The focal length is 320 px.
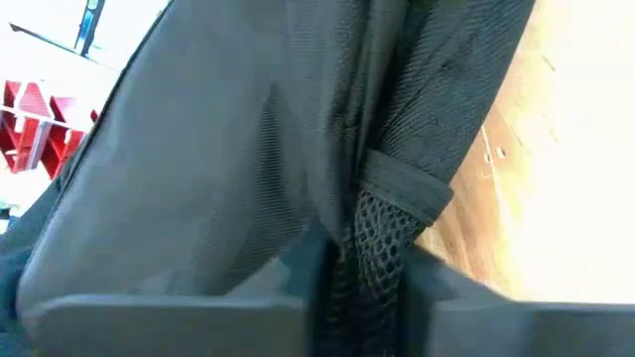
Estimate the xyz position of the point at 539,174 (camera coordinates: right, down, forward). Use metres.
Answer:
(0.075, -0.003, 0.109)

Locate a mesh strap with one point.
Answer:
(382, 223)

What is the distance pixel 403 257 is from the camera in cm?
7.6

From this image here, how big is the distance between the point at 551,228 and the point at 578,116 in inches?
1.46

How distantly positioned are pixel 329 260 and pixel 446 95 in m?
0.052

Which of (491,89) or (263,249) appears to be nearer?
(491,89)

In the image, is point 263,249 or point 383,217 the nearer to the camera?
point 383,217

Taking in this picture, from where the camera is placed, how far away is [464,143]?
80 mm

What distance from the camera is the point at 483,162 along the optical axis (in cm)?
12.2

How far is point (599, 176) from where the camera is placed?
0.316ft

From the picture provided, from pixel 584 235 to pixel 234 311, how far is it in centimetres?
11.1

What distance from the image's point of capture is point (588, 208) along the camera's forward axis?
0.321ft

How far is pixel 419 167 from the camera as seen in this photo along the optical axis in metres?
0.080

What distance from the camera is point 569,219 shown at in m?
0.101

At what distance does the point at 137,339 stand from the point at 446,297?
4.9 centimetres

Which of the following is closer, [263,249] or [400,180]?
[400,180]

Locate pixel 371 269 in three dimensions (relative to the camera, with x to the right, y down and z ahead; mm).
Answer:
(13, 22, 79)

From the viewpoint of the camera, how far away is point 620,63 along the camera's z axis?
9.4cm
